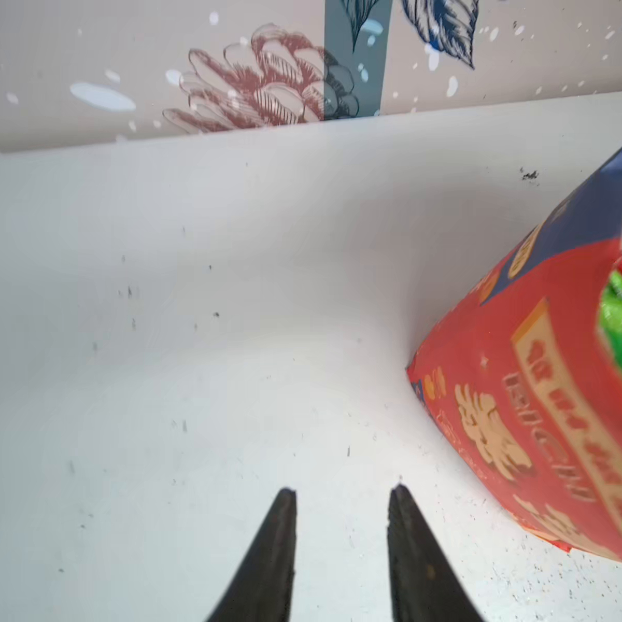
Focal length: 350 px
Q1. Is the large red packet at x=524, y=394 on the gripper's right or left side?
A1. Right

Q2. How far in front of the tool tip does the large red packet at x=524, y=394 sit along the gripper's axis, ignoring sideways offset?
A2. 7.5cm

